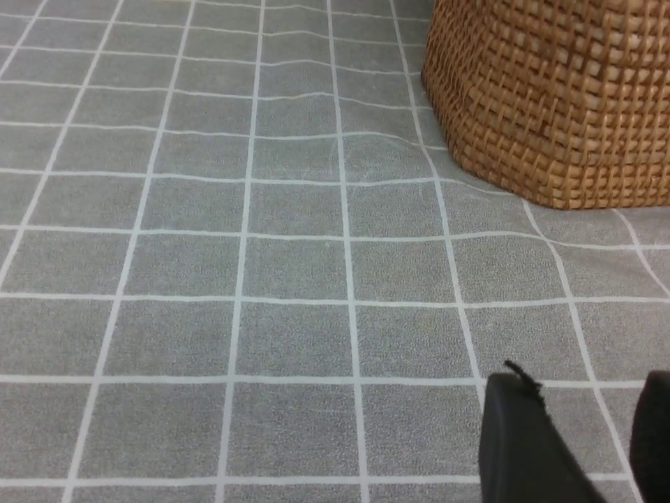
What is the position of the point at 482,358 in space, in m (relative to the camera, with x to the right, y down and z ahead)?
(0.059, 0.043, 0.251)

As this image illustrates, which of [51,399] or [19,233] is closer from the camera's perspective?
[51,399]

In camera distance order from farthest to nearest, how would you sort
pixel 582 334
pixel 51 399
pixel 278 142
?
pixel 278 142, pixel 582 334, pixel 51 399

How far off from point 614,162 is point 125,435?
252mm

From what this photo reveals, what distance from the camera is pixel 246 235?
0.952 feet

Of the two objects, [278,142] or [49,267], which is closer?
[49,267]

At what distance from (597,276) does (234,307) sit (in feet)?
0.542

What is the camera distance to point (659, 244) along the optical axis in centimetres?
31.4

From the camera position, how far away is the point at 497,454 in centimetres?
8.8

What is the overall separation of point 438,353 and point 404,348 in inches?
0.54

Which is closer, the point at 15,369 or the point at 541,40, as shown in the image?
the point at 15,369

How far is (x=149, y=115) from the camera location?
1.152ft

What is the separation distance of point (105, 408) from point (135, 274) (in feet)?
0.211

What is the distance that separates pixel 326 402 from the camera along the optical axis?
23.0 cm

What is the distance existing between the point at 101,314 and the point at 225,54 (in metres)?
0.218

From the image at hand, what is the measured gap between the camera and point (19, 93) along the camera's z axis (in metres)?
0.355

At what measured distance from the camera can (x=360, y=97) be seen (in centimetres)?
38.6

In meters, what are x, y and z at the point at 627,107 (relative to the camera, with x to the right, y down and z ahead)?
(0.133, -0.066, 0.290)

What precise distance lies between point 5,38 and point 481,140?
0.298 m

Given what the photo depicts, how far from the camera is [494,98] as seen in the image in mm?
314

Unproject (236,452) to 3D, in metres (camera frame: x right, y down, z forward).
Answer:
(-0.033, 0.068, 0.213)

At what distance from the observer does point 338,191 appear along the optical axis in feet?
1.045

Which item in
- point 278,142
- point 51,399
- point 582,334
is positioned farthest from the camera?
point 278,142
